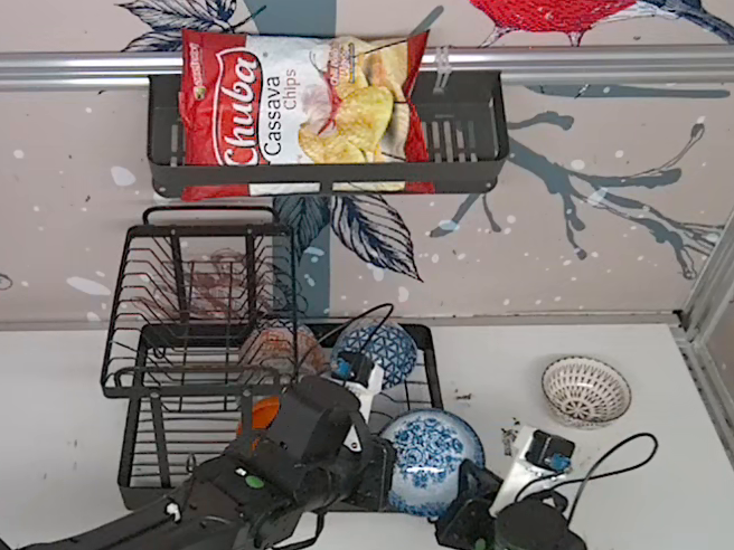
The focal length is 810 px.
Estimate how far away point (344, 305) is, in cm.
127.6
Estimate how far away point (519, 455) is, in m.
0.756
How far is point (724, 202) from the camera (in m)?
1.145
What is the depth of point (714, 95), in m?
1.020
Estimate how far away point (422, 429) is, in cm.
87.4
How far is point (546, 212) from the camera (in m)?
1.164
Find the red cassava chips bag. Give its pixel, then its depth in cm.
(349, 135), 90.6 cm
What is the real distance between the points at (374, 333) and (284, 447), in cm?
49.5
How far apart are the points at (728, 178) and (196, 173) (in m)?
0.734
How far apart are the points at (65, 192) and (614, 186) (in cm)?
75.8
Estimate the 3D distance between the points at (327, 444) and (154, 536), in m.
0.187
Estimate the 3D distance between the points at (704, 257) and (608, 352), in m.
0.199
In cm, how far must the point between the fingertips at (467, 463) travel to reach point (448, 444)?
2.9
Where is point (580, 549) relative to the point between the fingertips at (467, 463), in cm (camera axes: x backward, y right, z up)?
22.3, 3.4, -4.8
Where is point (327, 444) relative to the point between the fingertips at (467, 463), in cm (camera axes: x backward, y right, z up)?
17.1, -16.1, 3.1
